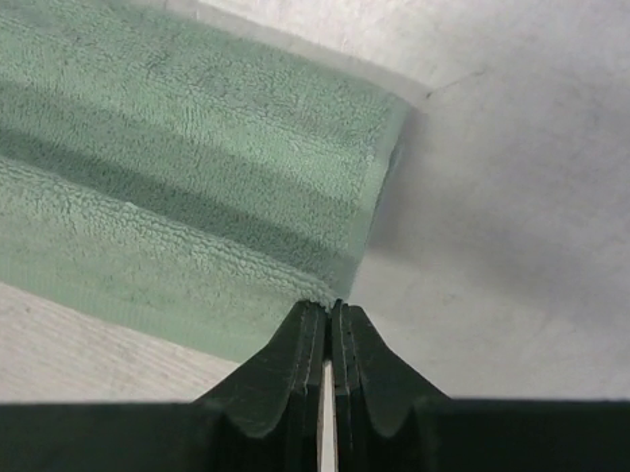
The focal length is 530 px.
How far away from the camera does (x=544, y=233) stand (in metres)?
0.198

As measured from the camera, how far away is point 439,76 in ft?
0.610

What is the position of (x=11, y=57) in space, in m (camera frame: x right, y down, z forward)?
(-0.110, -0.065, 0.195)

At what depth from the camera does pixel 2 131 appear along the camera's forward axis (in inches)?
7.66

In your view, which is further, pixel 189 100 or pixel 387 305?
pixel 387 305

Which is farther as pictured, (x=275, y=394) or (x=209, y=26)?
(x=209, y=26)

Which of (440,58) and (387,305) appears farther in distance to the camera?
(387,305)

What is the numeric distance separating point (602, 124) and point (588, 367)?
9.9cm

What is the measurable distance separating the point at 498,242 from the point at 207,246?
4.33 inches

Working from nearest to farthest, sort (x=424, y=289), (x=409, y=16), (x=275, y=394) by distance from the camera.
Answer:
(x=275, y=394) < (x=409, y=16) < (x=424, y=289)

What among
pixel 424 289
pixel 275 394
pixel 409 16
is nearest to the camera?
pixel 275 394

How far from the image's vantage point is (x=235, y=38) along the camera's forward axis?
0.194 m

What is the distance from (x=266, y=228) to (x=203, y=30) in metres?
0.078

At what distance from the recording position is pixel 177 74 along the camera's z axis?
0.190 m

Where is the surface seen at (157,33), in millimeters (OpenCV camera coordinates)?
(-57, -73, 193)

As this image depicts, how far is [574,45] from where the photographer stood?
0.174 m

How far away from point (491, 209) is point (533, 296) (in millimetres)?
40

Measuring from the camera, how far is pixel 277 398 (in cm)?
7.9

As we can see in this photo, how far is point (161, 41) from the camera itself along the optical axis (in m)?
0.193

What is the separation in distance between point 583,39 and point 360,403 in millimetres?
156

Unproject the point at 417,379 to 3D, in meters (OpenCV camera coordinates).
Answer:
(0.017, 0.024, 0.087)

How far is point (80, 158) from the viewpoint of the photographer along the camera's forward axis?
0.621ft

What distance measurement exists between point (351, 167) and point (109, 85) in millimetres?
92
